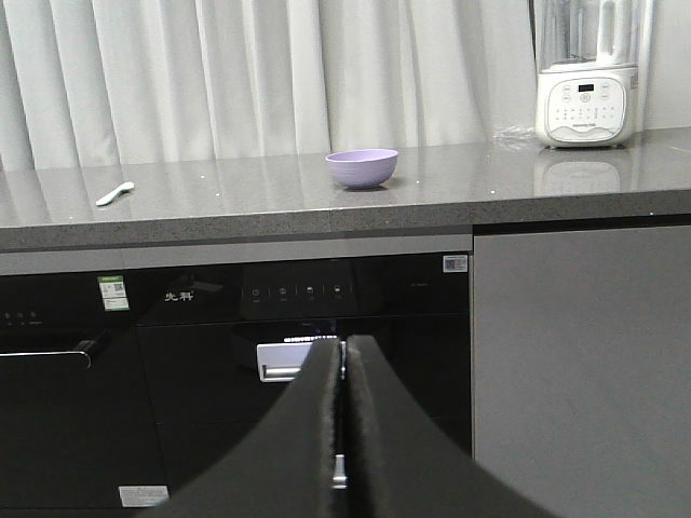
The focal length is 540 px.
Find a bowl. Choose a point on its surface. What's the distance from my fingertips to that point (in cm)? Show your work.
Where the fingertips would meet: pixel (343, 376), depth ≈ 12.0 cm
Bowl: pixel (358, 167), depth ≈ 91.3 cm
Forward = object depth - fingertip depth = 91.3 - 12.0 = 79.3 cm
Right of the fingertips ≈ 2.7 cm
Down from the fingertips ≈ -15.8 cm
Straight-line distance = sqrt(forward^2 + right^2 + down^2) = sqrt(79.3^2 + 2.7^2 + (-15.8)^2) = 80.9 cm
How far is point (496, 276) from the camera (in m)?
0.875
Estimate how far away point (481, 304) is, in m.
0.893
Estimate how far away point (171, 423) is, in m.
1.013
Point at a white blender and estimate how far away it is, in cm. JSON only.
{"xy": [588, 53], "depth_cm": 116.9}
